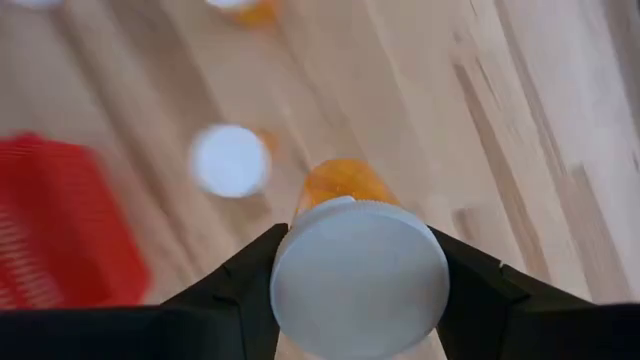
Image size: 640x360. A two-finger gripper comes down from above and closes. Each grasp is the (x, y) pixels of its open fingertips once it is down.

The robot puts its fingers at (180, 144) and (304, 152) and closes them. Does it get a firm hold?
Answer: Yes

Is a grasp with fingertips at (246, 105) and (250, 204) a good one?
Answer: Yes

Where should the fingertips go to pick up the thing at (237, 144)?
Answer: [[219, 113], [264, 197]]

